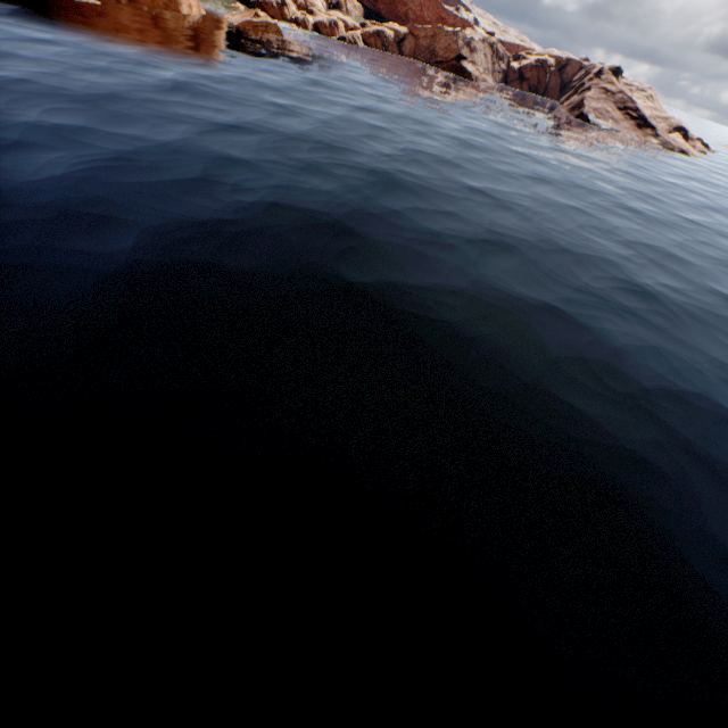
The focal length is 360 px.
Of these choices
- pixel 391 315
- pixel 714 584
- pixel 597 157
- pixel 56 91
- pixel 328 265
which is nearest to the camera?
pixel 714 584

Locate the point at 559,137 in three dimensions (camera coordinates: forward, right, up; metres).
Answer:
(58.84, 31.54, 36.69)

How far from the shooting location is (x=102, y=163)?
18.2 m

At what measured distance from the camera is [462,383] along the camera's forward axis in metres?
13.1

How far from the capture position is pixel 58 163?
1728 cm

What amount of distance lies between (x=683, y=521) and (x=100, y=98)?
37.8 metres

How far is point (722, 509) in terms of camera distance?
469 inches

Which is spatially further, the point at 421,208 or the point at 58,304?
the point at 421,208

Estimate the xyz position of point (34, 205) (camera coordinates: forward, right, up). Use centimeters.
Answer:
(1459, -1320, 636)

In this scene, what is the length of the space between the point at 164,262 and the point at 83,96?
19.9 metres

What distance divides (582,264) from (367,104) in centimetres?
3338

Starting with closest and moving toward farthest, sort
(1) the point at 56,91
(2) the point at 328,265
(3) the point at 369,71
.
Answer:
(2) the point at 328,265 < (1) the point at 56,91 < (3) the point at 369,71

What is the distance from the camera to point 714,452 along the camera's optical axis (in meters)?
13.8

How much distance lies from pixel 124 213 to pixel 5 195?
13.9 feet

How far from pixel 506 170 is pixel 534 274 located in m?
21.3

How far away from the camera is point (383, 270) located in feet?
57.1

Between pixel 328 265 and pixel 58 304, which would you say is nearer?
pixel 58 304

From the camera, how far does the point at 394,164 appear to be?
95.1 feet

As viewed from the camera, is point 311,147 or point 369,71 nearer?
point 311,147

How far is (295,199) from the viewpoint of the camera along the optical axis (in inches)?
805

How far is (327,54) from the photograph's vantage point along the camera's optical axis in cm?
6325

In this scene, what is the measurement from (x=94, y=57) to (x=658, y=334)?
46363 millimetres

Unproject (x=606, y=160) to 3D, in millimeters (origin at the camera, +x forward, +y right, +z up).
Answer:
(53469, 35674, 29826)
